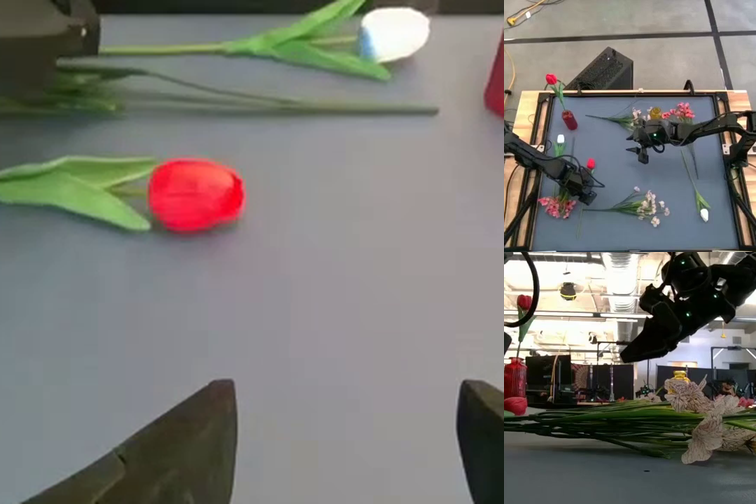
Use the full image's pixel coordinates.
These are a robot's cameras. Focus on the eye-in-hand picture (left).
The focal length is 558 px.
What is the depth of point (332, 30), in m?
0.381
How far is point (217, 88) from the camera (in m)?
0.361
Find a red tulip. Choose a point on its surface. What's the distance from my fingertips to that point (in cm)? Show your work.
Where the fingertips would meet: at (355, 409), depth ~ 10.9 cm
Red tulip: at (195, 195), depth ~ 26.5 cm
Ahead = object depth - fingertip depth = 26.5 - 10.9 = 15.6 cm
Right of the fingertips ~ -6.1 cm
Down from the fingertips ~ -7.5 cm
Distance = sqrt(ahead**2 + right**2 + down**2) = sqrt(15.6**2 + (-6.1)**2 + (-7.5)**2) = 18.4 cm
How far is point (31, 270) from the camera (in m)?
0.267
